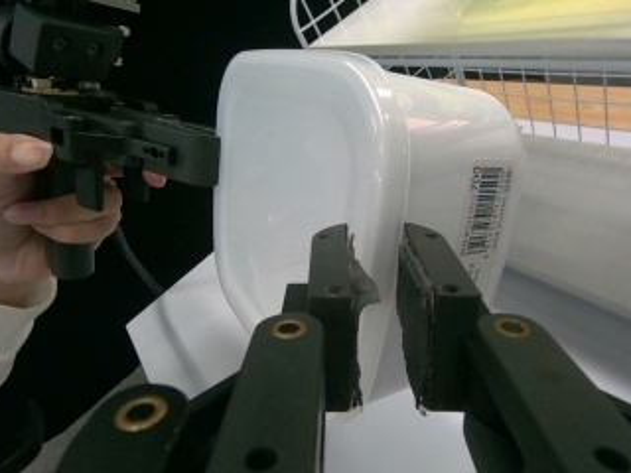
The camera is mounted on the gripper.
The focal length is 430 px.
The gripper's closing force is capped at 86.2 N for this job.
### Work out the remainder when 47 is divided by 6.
The remainder is 5.

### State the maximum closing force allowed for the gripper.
The closing force is capped at 86.2 N.

### What is the distance between the camera and pixel (26, 282), in inches? A rough figure will do. Reply in plain English.
The z-distance from the camera to pixel (26, 282) is 12in.

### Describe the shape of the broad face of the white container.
It is a rectangle with rounded corners.

### Identify the one closer to the camera: pixel (383, 117) or pixel (486, 192). Reply in plain English.
For pixel (383, 117) versus pixel (486, 192), closer to the camera is pixel (383, 117).

### What's the distance to pixel (146, 81) from the camera position, in inches? A rough figure will do. Reply in plain English.
Pixel (146, 81) is at a depth of 42in.

### Is the barcode label @ (490, 209) less than 10in out from the lens?
yes

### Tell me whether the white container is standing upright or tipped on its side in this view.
It appears tipped on its side in this view.

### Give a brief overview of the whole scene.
A pair of dark gripper fingers with worn pads is at the edge of a white plastic container that has a barcode on its side. On the left, a person's hand holds another black device against the container. White wire racks and pale surfaces are visible on the right.

